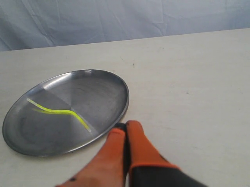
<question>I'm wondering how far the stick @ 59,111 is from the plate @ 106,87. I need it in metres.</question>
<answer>0.118 metres.</answer>
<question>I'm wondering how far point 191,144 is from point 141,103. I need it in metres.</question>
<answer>0.134 metres.</answer>
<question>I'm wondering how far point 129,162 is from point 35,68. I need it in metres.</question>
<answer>0.598 metres.</answer>
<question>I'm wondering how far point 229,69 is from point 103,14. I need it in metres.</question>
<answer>0.523 metres.</answer>
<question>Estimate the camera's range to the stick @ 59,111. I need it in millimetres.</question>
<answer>418 millimetres.</answer>
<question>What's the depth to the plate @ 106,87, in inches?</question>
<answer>18.2 inches.</answer>
